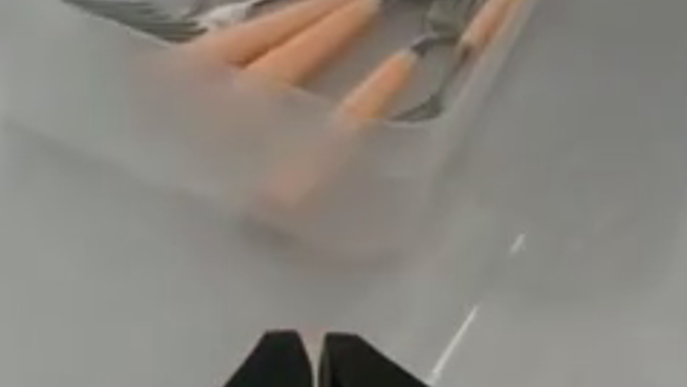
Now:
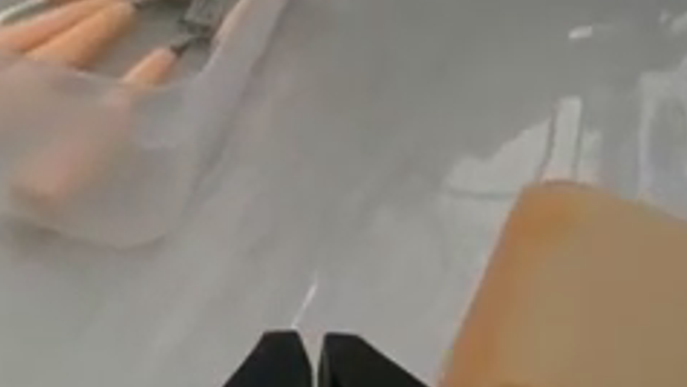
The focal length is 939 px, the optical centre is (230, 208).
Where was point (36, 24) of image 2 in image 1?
[278, 19]
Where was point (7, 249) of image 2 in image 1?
[242, 253]
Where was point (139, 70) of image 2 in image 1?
[376, 79]
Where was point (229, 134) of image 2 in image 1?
[465, 147]
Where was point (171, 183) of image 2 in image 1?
[405, 206]
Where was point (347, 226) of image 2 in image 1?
[580, 260]
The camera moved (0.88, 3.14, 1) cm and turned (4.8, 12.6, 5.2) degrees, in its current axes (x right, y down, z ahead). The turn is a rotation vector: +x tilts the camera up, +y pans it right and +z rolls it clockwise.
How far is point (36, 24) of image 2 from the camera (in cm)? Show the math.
In image 1: (278, 19)
Lens distortion: small
Without the rotation = (278, 19) rotated by (-4.8, -12.6, -5.2) degrees = (57, 104)
Shift in y = 104 - 24 = 80 px
Pixels from centre = 104 - 208 = -104 px
Depth = (focal length × move down - pixels from centre × move ahead) / shift = (939 × 3.14 - (-104) × 1) / 80 = (2948.46 - (-104)) / 80 = 3052.46 / 80 = 38.2 cm
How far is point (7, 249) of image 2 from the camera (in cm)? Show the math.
In image 1: (242, 253)
Lens distortion: small
Without the rotation = (242, 253) rotated by (-4.8, -12.6, -5.2) degrees = (40, 343)
Shift in y = 343 - 249 = 94 px
Pixels from centre = 343 - 208 = 135 px
Depth = (focal length × move down - pixels from centre × move ahead) / shift = (939 × 3.14 - 135 × 1) / 94 = (2948.46 - 135) / 94 = 2813.46 / 94 = 29.9 cm
